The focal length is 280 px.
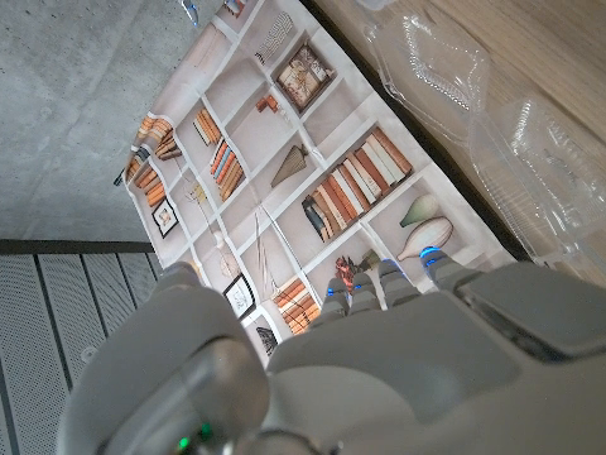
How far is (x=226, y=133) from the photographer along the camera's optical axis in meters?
0.885

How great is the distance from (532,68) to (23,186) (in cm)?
157.4

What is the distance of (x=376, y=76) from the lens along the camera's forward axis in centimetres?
70.0

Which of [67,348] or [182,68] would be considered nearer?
[182,68]

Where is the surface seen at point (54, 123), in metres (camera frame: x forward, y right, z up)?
(0.981, -0.911, 0.350)

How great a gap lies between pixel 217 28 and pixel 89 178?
2.896ft

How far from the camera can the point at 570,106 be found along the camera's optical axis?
0.769 feet

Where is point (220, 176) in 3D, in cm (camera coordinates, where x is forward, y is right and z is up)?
(89.8, -27.1, 15.1)

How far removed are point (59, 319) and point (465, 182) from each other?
64.77 inches

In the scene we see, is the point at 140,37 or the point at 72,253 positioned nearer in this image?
the point at 140,37

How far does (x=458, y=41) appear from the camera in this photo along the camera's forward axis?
30.2cm

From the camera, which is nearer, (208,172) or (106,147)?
(208,172)

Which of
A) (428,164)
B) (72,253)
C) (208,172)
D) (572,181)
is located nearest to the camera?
(572,181)

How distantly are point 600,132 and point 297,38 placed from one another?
0.759 meters

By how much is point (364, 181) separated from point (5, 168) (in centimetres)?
131.2

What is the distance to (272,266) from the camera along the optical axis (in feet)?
2.557

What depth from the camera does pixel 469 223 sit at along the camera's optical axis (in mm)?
602

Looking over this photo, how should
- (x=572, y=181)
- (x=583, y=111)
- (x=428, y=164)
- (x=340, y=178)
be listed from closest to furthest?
(x=583, y=111)
(x=572, y=181)
(x=428, y=164)
(x=340, y=178)

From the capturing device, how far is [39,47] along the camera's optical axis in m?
0.807

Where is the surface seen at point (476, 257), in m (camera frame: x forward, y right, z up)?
(0.599, 0.353, -0.058)

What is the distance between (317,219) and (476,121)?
1.391 feet

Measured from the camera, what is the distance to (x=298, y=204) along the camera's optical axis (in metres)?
0.762

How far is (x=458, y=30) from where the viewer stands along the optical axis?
0.297 metres
